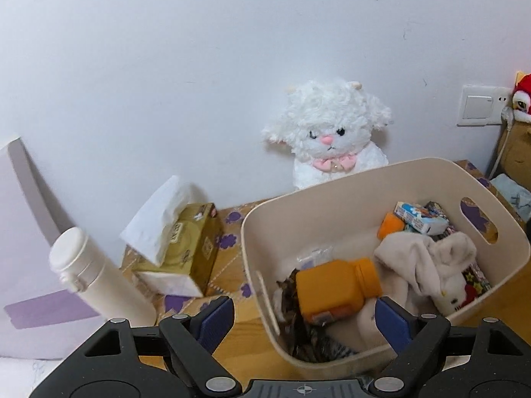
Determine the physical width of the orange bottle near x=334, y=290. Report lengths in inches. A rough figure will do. A gripper closing on the orange bottle near x=334, y=290 needs an opening of about 2 in.
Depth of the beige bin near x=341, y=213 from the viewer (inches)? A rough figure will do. From the viewpoint of this photo, the beige bin near x=341, y=213 is 15 in away.
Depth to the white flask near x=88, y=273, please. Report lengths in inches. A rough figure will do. From the viewpoint of this photo, the white flask near x=88, y=273 is 10 in away.
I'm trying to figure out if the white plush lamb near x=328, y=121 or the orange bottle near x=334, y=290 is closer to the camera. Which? Between the white plush lamb near x=328, y=121 and the orange bottle near x=334, y=290, the lens is nearest to the orange bottle.
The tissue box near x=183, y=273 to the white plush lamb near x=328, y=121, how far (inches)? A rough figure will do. The distance of the tissue box near x=183, y=273 from the white plush lamb near x=328, y=121 is about 10 in.
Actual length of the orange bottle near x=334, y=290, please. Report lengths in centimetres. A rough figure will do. End to end, the orange bottle near x=334, y=290 spans about 8 cm.
